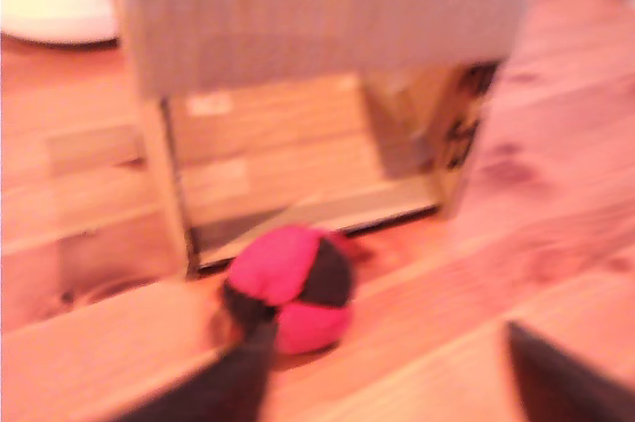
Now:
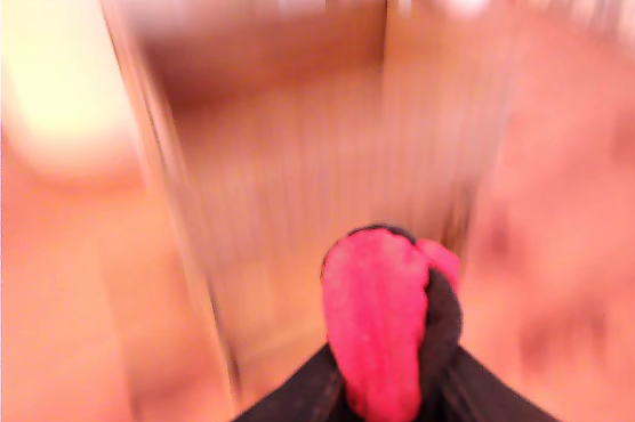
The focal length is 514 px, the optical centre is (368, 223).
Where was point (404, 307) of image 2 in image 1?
moved
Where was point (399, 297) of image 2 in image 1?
moved
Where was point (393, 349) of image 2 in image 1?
moved
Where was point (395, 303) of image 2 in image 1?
moved
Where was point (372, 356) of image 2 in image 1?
moved
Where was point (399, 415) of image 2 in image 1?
moved
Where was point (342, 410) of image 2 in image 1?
on the gripper
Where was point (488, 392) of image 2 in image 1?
on the gripper
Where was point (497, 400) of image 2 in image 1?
on the gripper
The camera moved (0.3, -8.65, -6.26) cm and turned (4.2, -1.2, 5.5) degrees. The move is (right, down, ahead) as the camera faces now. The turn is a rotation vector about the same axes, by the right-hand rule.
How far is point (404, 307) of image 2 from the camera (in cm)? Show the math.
Match in image 1: it moved, so can't triangulate
Estimated depth: about 9.5 cm
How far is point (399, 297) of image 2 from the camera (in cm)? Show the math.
Match in image 1: it moved, so can't triangulate
Estimated depth: about 9.5 cm
